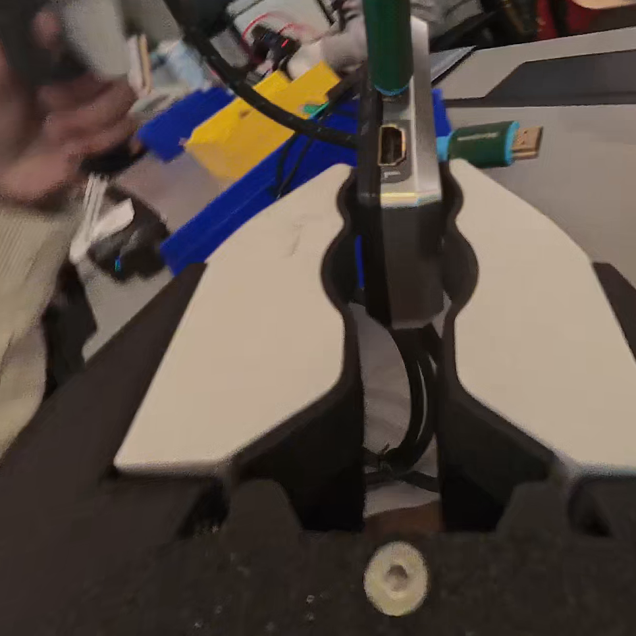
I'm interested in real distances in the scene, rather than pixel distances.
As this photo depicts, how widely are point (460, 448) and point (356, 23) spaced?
1419mm

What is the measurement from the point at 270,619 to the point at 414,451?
0.979 feet

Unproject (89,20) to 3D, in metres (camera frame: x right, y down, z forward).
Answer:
(-0.108, -0.143, 0.251)

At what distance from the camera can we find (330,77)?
1.015 meters

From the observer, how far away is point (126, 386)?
80 millimetres

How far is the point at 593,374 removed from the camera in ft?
0.234

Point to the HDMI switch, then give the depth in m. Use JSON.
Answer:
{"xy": [404, 195], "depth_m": 0.106}

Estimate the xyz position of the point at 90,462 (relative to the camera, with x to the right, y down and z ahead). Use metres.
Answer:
(-0.025, 0.016, 0.072)

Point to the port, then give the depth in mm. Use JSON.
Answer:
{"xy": [392, 146], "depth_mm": 114}

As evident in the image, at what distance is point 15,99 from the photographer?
11.60 inches

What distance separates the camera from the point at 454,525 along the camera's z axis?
0.999 ft

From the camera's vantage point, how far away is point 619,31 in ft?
1.899

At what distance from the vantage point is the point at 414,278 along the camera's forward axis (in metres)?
0.117

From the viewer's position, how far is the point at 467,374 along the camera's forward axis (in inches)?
2.91
